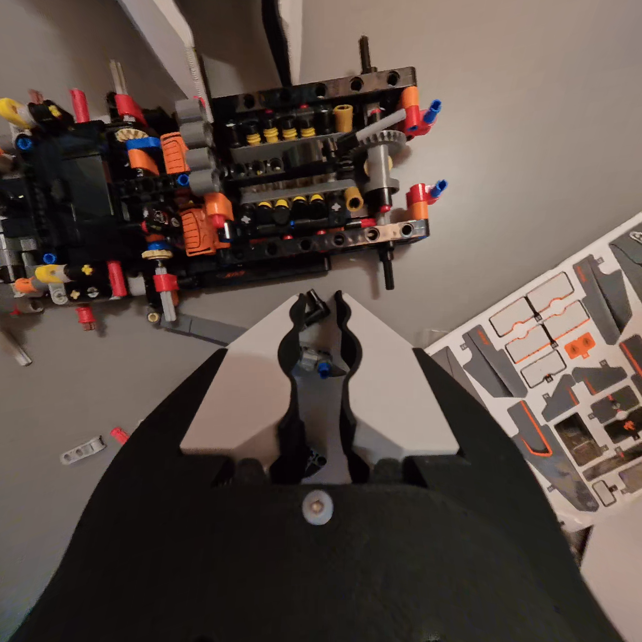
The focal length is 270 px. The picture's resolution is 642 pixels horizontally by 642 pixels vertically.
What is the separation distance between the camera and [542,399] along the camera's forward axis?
15.9 cm

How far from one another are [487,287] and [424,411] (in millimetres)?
115

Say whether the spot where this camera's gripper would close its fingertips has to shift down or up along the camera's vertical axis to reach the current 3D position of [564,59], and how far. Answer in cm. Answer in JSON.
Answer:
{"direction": "up", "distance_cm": 12.1}

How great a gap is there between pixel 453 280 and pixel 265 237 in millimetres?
106

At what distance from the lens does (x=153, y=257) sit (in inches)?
5.00

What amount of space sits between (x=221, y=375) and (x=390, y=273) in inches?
3.79

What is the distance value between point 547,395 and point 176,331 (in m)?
0.22

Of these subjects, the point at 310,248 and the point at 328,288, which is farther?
the point at 328,288

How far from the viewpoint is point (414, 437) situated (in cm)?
6.6

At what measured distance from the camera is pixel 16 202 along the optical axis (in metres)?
0.12

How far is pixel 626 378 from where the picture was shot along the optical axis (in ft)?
0.51

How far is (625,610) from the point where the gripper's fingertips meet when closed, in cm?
27.9

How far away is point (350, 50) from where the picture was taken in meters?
0.14

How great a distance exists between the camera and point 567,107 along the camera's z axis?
0.14 m

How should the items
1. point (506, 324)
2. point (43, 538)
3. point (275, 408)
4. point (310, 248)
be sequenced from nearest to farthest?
point (275, 408) → point (310, 248) → point (506, 324) → point (43, 538)

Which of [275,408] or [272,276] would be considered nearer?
[275,408]

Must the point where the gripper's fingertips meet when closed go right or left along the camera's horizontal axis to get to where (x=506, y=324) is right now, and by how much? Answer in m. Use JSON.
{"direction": "right", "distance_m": 0.106}

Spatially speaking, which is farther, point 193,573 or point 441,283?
point 441,283

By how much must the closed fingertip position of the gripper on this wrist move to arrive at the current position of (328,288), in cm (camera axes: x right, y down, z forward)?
(0.4, -0.4, 0.3)

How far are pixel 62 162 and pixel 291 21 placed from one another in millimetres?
111

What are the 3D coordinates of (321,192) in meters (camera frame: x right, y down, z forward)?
(0.000, -0.058, 0.122)

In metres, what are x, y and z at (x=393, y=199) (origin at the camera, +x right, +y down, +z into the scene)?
(0.040, -0.067, 0.149)

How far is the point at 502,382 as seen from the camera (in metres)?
0.16

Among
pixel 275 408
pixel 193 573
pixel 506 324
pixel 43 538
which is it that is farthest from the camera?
pixel 43 538

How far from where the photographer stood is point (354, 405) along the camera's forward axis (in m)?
0.07

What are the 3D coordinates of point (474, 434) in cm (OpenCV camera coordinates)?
(3.8, 2.8, 6.7)

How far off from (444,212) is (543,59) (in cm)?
8.9
